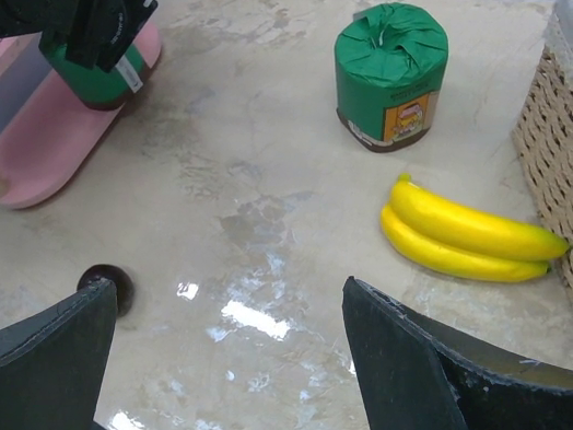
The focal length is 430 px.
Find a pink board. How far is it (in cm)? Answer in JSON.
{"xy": [54, 131], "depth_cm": 66.6}
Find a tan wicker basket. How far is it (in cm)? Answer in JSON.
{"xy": [542, 136], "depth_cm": 39.7}
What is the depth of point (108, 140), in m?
0.662
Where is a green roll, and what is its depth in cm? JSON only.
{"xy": [392, 54], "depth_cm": 42.6}
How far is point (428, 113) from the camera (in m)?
0.471
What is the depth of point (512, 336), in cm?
38.4
